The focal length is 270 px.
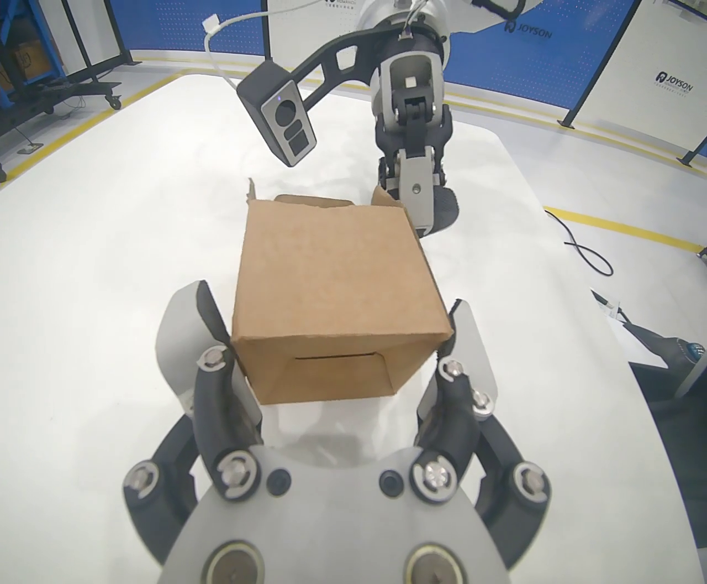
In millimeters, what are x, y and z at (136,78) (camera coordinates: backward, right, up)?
(-2190, -1812, 1965)

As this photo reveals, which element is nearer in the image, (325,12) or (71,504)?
(71,504)

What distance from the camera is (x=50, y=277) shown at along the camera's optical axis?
0.180 meters

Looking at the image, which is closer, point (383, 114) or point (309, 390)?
point (309, 390)

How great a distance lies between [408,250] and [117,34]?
3.959 m

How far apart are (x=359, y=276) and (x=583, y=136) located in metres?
3.505

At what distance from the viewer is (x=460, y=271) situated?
0.236m

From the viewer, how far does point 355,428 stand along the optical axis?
14.7cm

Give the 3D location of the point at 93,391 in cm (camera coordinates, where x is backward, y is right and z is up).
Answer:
(-14.0, -13.8, -5.3)

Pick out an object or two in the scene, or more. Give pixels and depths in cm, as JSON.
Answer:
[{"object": "carton", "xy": [331, 276], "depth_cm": 10.8}]

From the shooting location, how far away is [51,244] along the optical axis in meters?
0.198

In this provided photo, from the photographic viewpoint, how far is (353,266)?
112 mm

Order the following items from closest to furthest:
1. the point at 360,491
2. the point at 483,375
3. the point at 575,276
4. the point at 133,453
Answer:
the point at 360,491, the point at 483,375, the point at 133,453, the point at 575,276

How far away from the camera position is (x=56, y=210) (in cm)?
22.1

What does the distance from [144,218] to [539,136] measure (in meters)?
2.986

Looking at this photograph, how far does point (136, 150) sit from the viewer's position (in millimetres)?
293

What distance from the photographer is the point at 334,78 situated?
0.686 ft

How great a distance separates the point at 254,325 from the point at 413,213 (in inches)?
4.91
